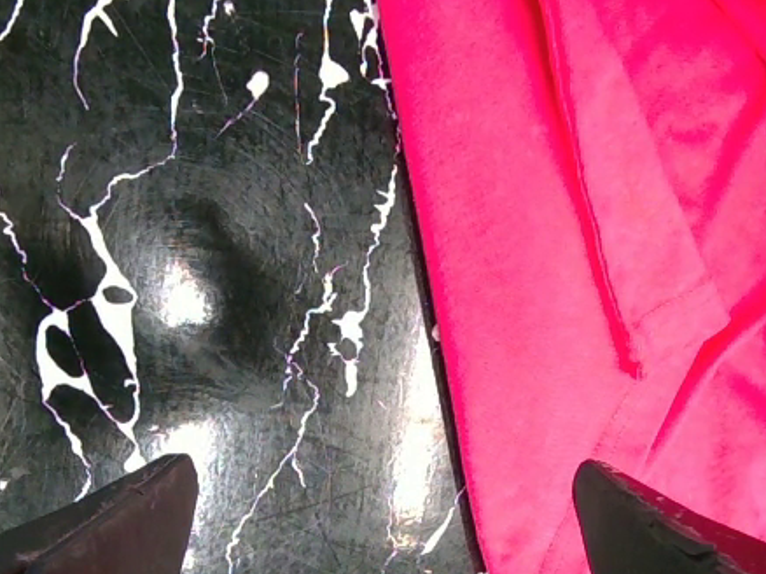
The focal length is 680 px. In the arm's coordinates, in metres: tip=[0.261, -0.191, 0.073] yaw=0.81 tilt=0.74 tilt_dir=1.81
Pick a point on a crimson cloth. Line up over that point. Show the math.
Crimson cloth: pixel (681, 168)
Spot straight below the gripper: (292, 402)
Gap right in the image ≈ 0.144 m
Gap up in the image ≈ 0.072 m
Image right, in the arm's axes = (cos(yaw), sin(yaw)) = (cos(0.81), sin(0.81)) = (0.689, 0.724)
Image up, in the arm's axes = (-sin(yaw), cos(yaw)) = (-0.724, 0.689)
Move = gap right × image right + gap up × image up = 0.144 × (0.689, 0.724) + 0.072 × (-0.724, 0.689) = (0.047, 0.154) m
Target = tip + move = (0.261, -0.191) + (0.047, 0.154) = (0.308, -0.037) m
Length of the move = √(0.047² + 0.154²) = 0.161 m
Lined up before the move (within 0.02 m)? 0.161 ≥ 0.02, so no
